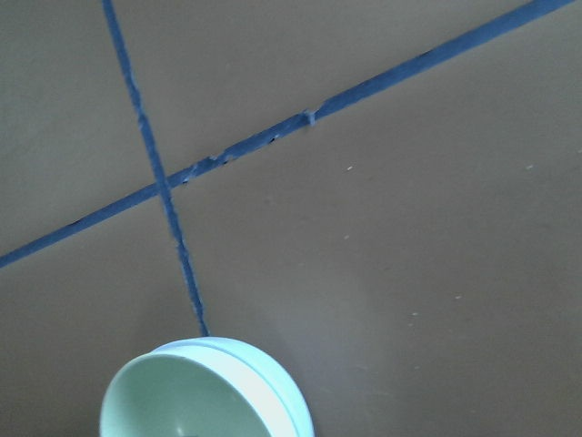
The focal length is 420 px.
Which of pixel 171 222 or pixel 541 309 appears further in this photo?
pixel 171 222

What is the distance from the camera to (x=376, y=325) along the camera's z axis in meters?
0.270

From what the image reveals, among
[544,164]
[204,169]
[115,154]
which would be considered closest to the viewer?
[544,164]

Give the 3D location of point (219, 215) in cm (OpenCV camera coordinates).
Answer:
(-5.3, -0.1, 30.9)

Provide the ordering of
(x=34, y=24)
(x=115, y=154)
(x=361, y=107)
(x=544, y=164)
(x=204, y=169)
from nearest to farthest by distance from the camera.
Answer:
(x=544, y=164), (x=361, y=107), (x=204, y=169), (x=115, y=154), (x=34, y=24)

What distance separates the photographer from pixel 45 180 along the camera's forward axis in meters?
0.371

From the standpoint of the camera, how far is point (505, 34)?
0.237 metres

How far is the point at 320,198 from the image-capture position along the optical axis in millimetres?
280

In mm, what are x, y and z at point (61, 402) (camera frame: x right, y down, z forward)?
(-206, 165, 373)

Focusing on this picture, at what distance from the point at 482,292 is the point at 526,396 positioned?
0.063m

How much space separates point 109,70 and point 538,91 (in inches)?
12.16

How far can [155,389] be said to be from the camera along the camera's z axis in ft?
0.934

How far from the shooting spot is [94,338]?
357 millimetres

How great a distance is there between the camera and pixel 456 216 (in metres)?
0.250

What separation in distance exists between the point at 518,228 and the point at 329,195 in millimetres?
113

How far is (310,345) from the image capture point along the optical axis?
0.287m

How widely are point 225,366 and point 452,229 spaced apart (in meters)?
0.156

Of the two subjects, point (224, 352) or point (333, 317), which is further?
point (333, 317)

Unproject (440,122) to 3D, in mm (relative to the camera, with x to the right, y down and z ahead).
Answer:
(89, -57, 251)

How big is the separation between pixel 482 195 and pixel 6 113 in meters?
0.409

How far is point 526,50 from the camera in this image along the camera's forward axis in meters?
0.234

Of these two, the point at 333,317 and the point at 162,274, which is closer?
the point at 333,317

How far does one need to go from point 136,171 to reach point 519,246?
0.903 feet
